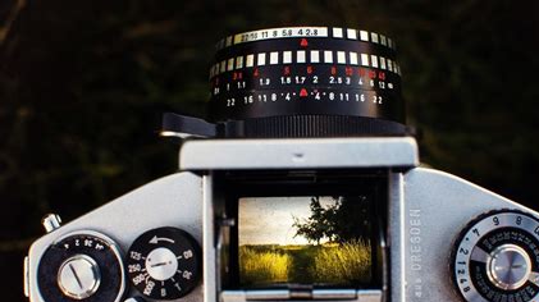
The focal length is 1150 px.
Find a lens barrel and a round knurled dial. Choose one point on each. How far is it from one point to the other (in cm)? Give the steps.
Lens barrel: at (306, 83), depth: about 32.1 cm
Round knurled dial: at (507, 265), depth: about 31.4 cm
Difference across the image: about 7.4 cm
Depth difference = 32.1 - 31.4 = 0.7 cm
Straight-line distance = sqrt(difference across the image^2 + depth difference^2) = sqrt(7.4^2 + 0.7^2) = 7.4 cm
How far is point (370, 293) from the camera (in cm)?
30.1
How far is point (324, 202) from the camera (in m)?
0.320
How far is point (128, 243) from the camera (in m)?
0.327
